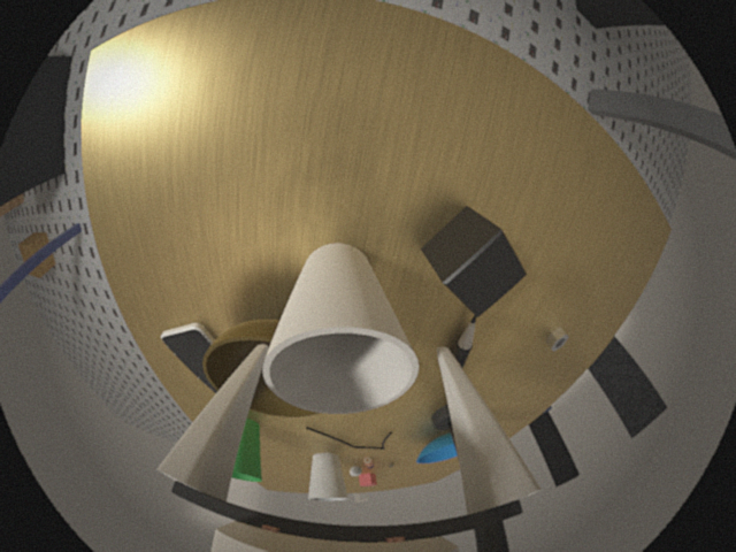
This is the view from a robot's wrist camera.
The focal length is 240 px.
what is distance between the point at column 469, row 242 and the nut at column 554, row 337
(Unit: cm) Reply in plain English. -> 26.6 cm or so.
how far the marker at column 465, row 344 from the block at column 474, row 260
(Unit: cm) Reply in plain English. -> I get 13.0 cm.
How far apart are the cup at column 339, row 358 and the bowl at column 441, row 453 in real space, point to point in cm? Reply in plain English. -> Approximately 54.3 cm.
